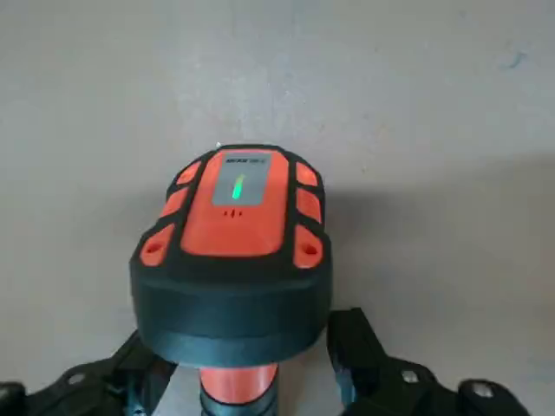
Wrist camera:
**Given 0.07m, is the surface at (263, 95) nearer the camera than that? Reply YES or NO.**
NO

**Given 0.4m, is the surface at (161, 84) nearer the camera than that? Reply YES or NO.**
YES

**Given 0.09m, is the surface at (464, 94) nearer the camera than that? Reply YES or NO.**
NO

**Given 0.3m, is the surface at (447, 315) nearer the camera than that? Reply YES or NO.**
YES

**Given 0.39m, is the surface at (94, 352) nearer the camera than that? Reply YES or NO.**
YES

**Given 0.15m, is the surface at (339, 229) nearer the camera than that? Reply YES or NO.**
NO

